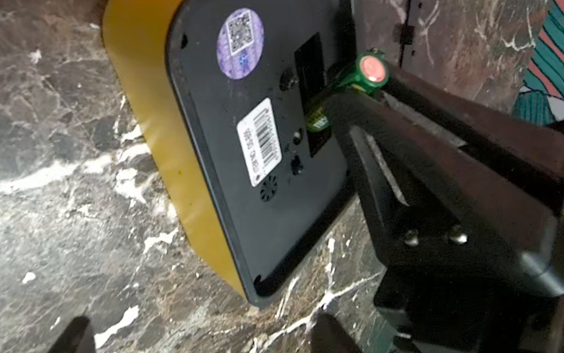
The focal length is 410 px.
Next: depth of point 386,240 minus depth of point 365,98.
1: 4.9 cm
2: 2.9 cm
2: 2.9 cm
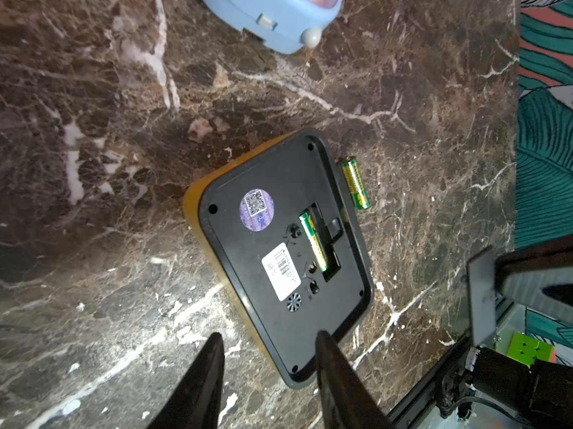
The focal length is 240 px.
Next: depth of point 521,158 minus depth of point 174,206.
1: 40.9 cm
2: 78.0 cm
1: 40.9 cm
